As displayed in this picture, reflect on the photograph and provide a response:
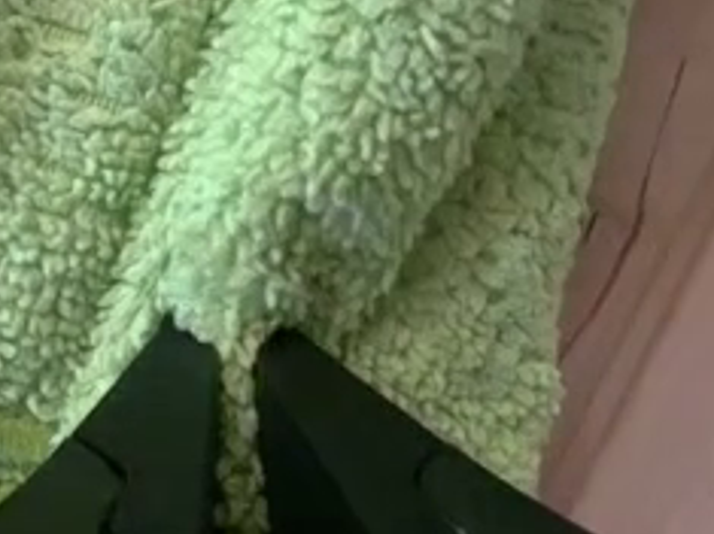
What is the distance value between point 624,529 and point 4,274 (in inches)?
3.66

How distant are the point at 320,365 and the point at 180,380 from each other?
0.53 inches

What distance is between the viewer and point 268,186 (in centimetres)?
9.8

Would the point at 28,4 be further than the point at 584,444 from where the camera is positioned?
No

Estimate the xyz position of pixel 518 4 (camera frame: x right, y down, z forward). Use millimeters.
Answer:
(16, -27, 106)

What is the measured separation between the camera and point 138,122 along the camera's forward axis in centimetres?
11.1

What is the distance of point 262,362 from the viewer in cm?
9.5

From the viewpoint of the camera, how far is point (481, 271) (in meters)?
0.12

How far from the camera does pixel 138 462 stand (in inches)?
2.78

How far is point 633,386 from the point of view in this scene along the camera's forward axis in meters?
0.15

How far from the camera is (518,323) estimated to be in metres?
0.12

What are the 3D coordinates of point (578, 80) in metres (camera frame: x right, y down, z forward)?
(0.026, -0.023, 0.125)

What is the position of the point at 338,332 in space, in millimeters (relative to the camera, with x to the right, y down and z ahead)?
(-2, 7, 105)

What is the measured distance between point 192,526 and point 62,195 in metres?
0.06

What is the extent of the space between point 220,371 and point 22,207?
3.3 centimetres

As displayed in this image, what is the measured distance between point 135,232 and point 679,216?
80 mm

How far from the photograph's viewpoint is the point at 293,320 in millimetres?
100

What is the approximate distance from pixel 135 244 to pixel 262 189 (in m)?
0.02

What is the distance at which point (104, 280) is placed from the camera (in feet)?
0.36
